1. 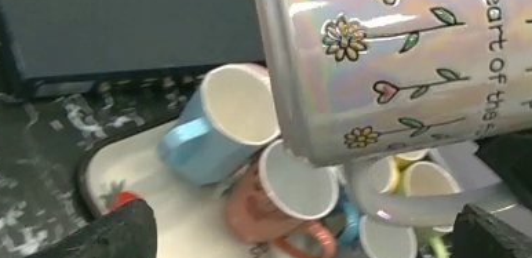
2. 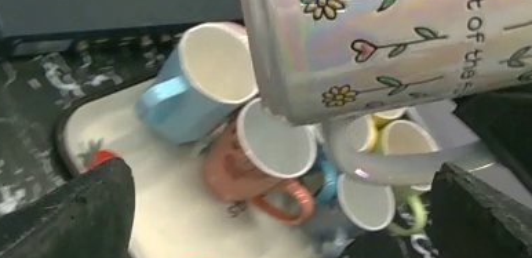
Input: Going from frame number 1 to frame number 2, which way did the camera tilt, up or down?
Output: down
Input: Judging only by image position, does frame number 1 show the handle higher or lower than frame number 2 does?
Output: lower
